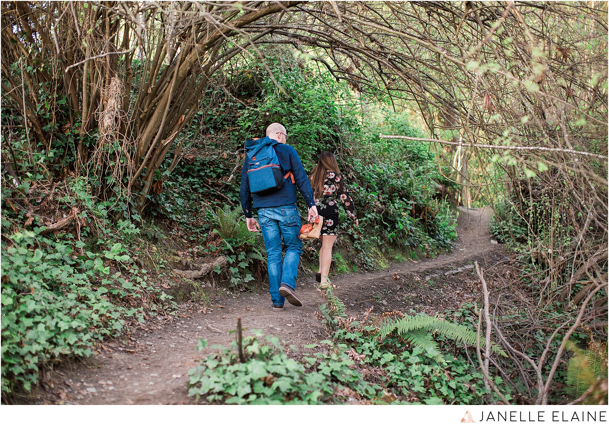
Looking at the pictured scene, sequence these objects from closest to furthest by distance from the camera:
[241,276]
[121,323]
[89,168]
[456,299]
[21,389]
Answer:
[21,389] → [121,323] → [89,168] → [241,276] → [456,299]

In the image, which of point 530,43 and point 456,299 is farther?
point 456,299

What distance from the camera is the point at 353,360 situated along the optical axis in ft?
13.7

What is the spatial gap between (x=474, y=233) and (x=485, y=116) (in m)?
8.71

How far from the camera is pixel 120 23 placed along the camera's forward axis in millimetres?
5027

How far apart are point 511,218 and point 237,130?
7.49 metres

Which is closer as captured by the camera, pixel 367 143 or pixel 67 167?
pixel 67 167

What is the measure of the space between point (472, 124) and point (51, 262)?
5.03m

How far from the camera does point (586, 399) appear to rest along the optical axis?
356 centimetres

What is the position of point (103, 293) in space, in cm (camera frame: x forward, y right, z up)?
(421, -214, -86)

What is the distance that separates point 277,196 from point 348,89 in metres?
5.67

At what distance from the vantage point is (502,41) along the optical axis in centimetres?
486

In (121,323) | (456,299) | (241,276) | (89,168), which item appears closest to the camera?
(121,323)

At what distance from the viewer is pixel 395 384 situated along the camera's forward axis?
4145 mm

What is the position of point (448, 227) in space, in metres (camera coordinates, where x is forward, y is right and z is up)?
(12.38, 4.50, -0.48)

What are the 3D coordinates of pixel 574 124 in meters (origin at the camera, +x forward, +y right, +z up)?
(4.38, 2.98, 0.97)

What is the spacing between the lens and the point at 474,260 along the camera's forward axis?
9.88 metres

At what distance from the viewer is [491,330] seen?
5254 mm

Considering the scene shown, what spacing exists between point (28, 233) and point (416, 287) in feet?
21.1

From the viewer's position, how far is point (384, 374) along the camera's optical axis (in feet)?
13.8

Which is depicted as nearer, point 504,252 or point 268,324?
point 268,324

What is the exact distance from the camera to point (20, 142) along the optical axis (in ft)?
16.1

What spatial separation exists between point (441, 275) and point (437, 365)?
4.53 m
